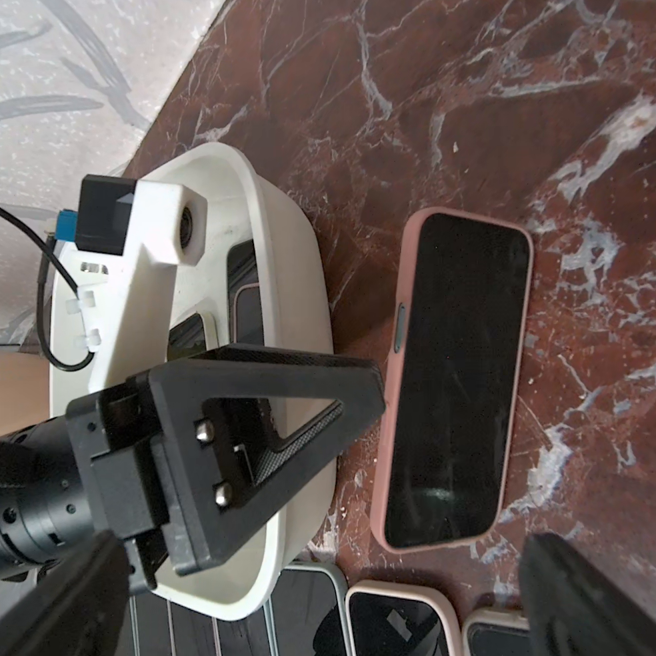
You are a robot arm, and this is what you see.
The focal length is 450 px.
Give the lateral move that would center the gripper on the pink-cased phone near 411,244. Use inches. Use signs: + is right. Answer: 1.6
What's the along-axis gap between the gripper tips and the pink-cased phone near 411,244? Use inches. Answer: 5.5
Looking through the gripper camera, what's the vertical distance between the gripper's aim line and the pink-cased phone near 411,244? Use inches. Count down as positive. Answer: -0.4
